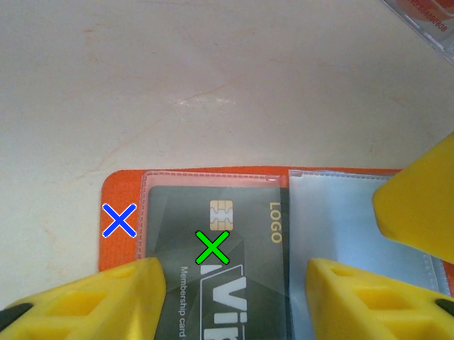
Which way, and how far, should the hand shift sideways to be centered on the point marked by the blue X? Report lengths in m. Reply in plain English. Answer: 0.039 m left, roughly.
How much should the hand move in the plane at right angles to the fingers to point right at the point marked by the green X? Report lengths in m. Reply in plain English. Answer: Move the gripper 0.007 m left and 0.003 m up.
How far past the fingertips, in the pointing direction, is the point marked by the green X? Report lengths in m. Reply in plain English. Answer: About 0.010 m, forward only.
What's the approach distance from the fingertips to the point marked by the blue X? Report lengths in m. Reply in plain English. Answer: Estimated 0.011 m.
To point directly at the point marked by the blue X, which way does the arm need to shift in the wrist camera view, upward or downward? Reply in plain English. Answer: Up from the camera's view.
